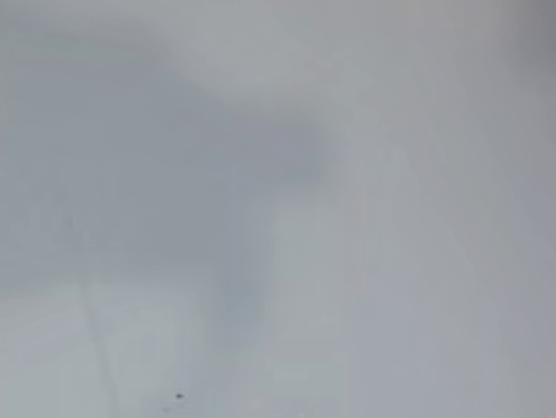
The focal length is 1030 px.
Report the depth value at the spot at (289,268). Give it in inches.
10.5 in
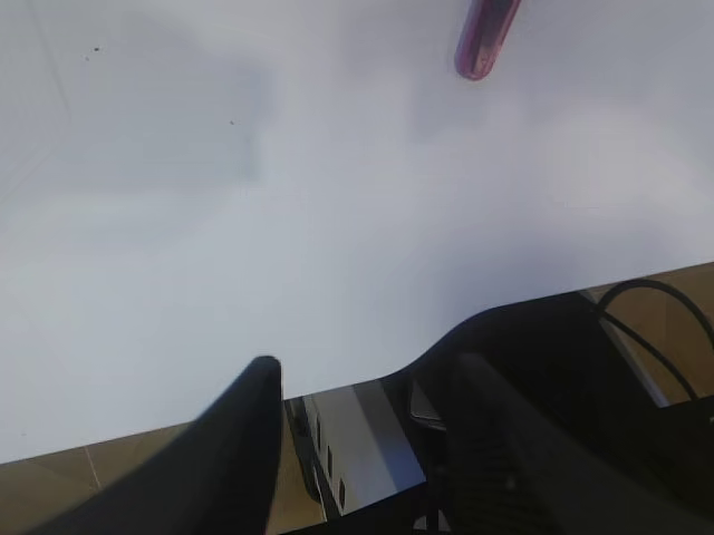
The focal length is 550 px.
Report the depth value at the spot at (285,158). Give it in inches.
8.8 in
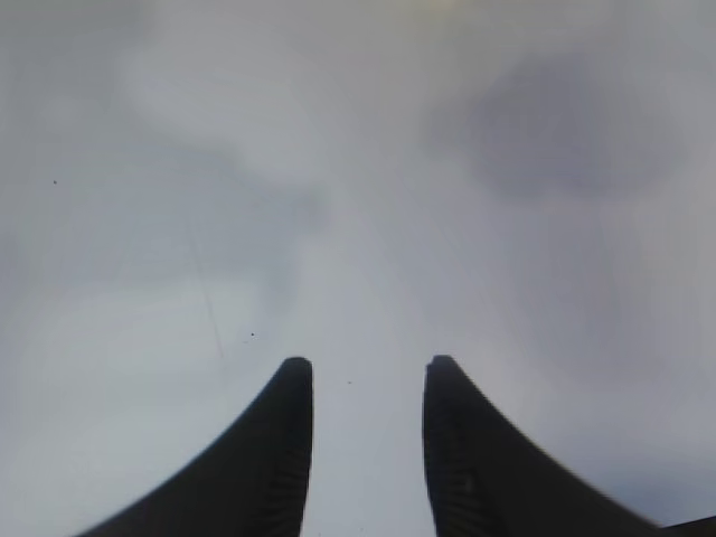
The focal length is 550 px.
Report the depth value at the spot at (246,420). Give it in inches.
3.5 in
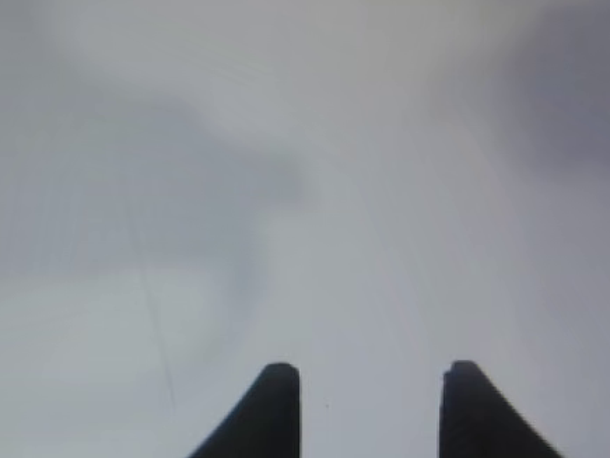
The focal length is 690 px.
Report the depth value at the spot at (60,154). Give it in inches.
10.5 in
